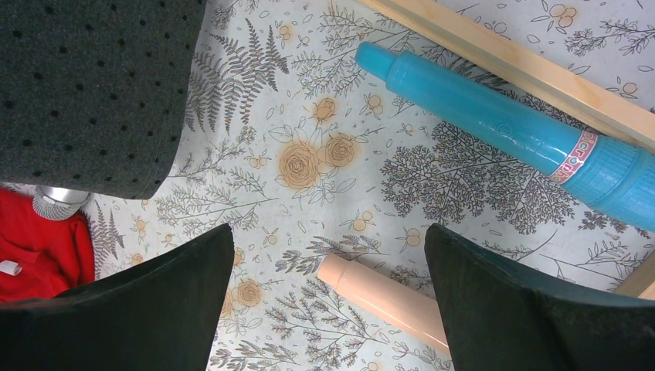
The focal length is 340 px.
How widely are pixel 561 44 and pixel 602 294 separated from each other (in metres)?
0.225

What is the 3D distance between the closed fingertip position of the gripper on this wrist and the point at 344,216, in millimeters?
150

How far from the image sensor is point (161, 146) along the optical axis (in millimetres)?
271

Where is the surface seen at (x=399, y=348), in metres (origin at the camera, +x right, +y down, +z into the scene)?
(0.060, 0.138, 0.290)

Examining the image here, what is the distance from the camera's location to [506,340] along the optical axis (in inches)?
3.14

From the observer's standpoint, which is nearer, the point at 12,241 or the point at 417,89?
the point at 417,89

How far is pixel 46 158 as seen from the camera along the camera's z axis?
201mm

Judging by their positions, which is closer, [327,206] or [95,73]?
[95,73]

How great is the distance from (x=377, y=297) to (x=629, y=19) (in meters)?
0.260

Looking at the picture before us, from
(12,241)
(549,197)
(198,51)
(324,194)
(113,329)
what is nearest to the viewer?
(113,329)

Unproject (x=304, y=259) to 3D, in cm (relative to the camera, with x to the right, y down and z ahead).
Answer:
(-2.4, 6.6, 31.5)

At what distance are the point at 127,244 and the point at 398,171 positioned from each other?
0.328 metres

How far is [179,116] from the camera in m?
0.281

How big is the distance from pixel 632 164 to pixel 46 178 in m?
0.354

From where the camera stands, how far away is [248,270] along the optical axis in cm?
33.7

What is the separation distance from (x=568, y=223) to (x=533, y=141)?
76mm

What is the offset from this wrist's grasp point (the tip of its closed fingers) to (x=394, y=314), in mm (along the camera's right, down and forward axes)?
(50, 79, 110)

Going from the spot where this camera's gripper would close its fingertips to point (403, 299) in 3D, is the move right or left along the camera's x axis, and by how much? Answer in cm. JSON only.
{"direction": "right", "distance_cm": 5.8}

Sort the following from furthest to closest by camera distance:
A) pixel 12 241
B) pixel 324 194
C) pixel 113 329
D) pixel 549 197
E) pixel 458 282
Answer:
pixel 12 241, pixel 324 194, pixel 549 197, pixel 458 282, pixel 113 329

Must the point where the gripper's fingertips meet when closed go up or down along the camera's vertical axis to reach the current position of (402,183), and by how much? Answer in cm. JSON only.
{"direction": "up", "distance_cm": 2.3}

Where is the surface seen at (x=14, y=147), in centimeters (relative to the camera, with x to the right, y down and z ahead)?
(-17.7, -2.4, 18.5)

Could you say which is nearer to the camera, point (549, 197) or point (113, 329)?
point (113, 329)

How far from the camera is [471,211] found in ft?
0.860

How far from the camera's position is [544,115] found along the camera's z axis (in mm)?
216

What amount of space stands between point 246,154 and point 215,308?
0.221m

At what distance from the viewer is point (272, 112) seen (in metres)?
0.315

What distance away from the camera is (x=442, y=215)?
0.885 feet
